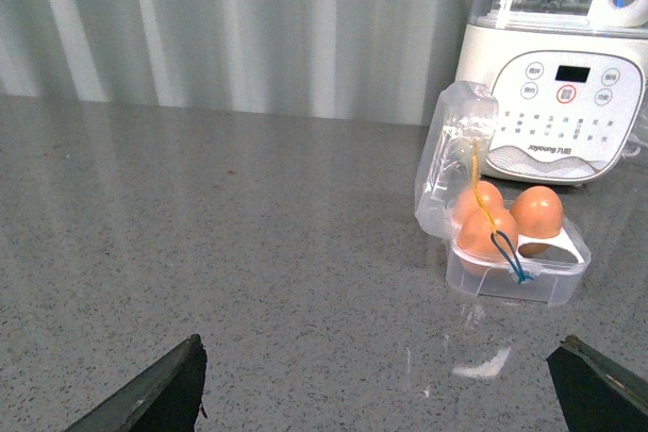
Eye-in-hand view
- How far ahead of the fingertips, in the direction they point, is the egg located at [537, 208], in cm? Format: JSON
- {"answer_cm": 23.9}
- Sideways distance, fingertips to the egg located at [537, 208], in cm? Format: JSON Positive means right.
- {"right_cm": 15.1}
